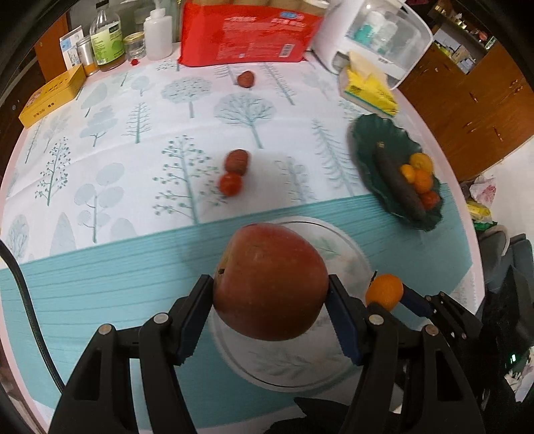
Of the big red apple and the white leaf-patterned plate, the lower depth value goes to the big red apple.
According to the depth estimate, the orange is 6.0in from the camera.
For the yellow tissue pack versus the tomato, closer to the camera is the tomato.
